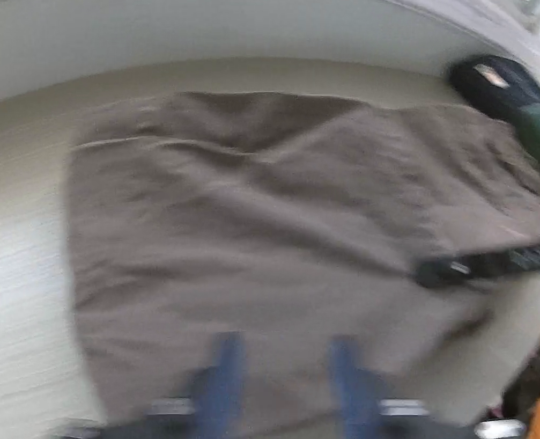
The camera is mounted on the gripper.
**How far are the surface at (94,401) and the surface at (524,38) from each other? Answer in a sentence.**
Measured in 3D, the distance from the surface at (94,401) to the surface at (524,38) is 32.9 inches.

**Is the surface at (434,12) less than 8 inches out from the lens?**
No.

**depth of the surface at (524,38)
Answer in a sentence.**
Relative to the camera, the surface at (524,38) sits at a depth of 17.6 inches.

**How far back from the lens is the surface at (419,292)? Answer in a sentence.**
From the lens, the surface at (419,292) is about 8.7 inches away.

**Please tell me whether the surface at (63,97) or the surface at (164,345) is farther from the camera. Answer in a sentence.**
Out of the surface at (63,97) and the surface at (164,345), the one further from the camera is the surface at (63,97).

